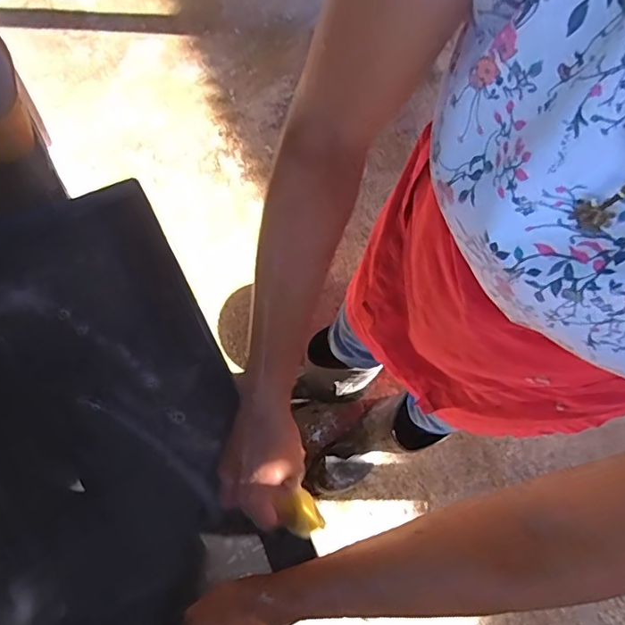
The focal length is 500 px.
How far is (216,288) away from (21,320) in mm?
913

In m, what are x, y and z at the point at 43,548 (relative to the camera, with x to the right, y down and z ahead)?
(-0.254, 0.223, 0.422)

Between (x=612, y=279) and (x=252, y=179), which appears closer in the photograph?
(x=612, y=279)

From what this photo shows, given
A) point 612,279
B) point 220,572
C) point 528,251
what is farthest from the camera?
point 220,572

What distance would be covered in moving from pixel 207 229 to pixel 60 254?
2.987 feet

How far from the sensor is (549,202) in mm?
238

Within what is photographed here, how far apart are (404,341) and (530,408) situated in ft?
0.590

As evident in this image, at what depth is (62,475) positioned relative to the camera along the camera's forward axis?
44.9 centimetres

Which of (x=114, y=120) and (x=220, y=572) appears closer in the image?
(x=220, y=572)

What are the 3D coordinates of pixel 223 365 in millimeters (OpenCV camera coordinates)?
(-98, 59, 526)

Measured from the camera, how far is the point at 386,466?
1256 millimetres

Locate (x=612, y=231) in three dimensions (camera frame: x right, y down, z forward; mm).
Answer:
(128, -33, 235)

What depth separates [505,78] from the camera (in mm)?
228

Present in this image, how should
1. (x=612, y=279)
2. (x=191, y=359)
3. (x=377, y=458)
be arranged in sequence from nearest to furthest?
(x=612, y=279) < (x=191, y=359) < (x=377, y=458)

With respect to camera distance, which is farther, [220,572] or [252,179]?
[252,179]

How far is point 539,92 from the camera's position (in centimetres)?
22.2

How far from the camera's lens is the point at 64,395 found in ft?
1.570

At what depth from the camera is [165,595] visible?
423 mm

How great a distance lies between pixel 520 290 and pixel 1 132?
22.02 inches

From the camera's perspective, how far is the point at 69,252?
1.772 ft

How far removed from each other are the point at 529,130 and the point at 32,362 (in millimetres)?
476

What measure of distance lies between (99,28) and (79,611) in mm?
1829

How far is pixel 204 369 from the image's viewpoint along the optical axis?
51.6 cm
